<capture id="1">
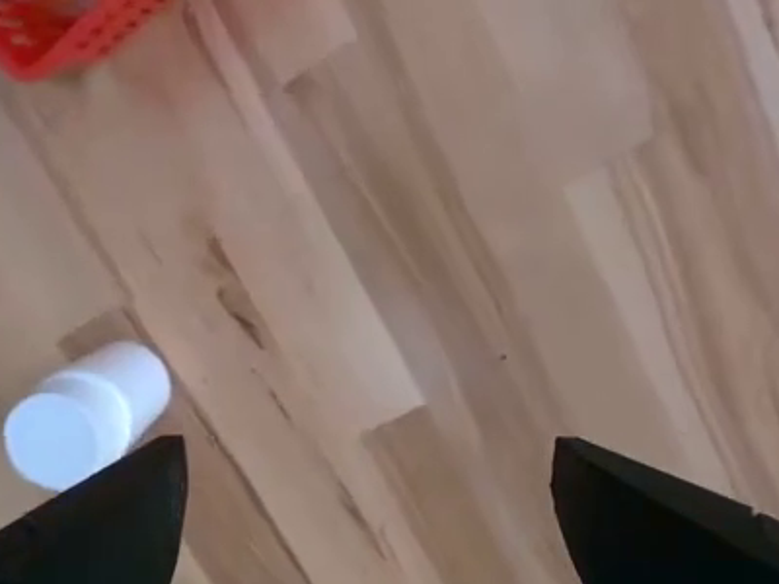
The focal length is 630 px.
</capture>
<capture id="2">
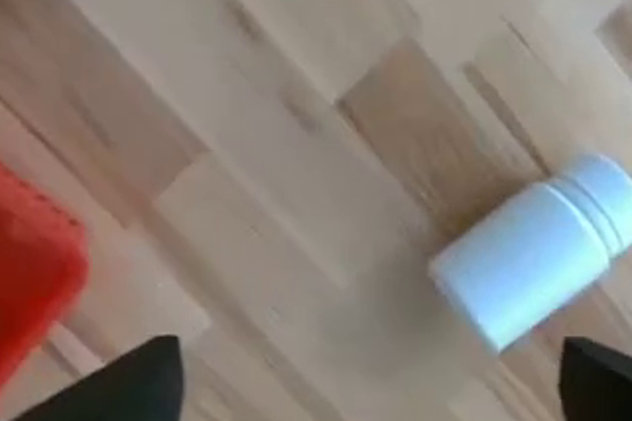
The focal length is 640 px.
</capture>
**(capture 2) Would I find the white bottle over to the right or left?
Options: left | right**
right

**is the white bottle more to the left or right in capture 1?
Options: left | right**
left

